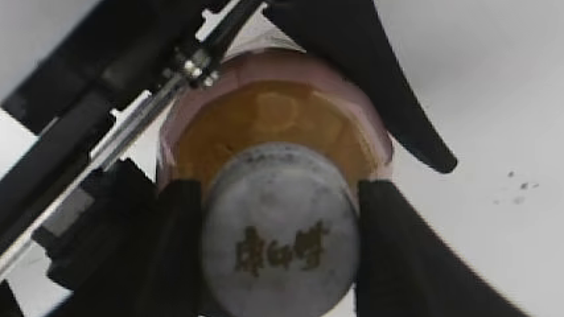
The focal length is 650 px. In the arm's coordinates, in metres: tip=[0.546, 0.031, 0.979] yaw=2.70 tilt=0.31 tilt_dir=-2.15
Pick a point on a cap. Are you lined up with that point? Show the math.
Cap: at (279, 246)
Where the gripper would land: (282, 232)
Gap right in the image ≈ -0.001 m
Gap up in the image ≈ 0.002 m
Image right, in the arm's axes = (cos(yaw), sin(yaw)) = (cos(2.70), sin(2.70)) = (-0.904, 0.427)
Image up, in the arm's axes = (-sin(yaw), cos(yaw)) = (-0.427, -0.904)
Move = gap right · image right + gap up · image up = -0.001 · (-0.904, 0.427) + 0.002 · (-0.427, -0.904) = (0.000, -0.002) m
Goal = tip + move = (0.546, 0.031) + (0.000, -0.002) = (0.546, 0.029) m
Distance to move = √(0.000² + (-0.002)²) = 0.002 m
Lined up (within 0.02 m)? 0.002 < 0.02, so yes
